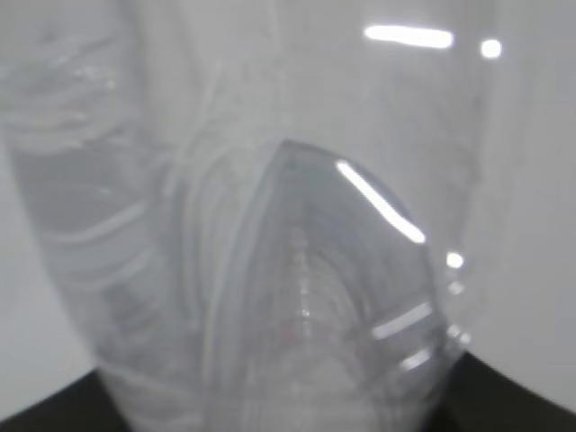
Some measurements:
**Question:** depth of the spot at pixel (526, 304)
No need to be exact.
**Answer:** 32 cm

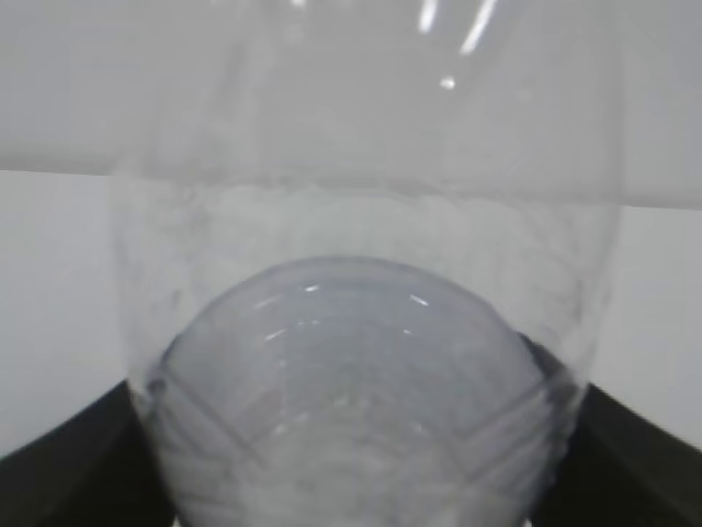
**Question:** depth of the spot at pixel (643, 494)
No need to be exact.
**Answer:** 7 cm

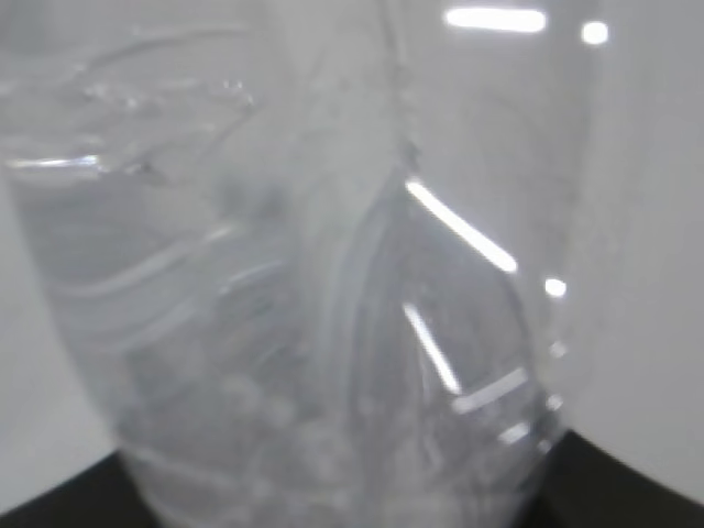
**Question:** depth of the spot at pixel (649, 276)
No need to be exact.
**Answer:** 31 cm

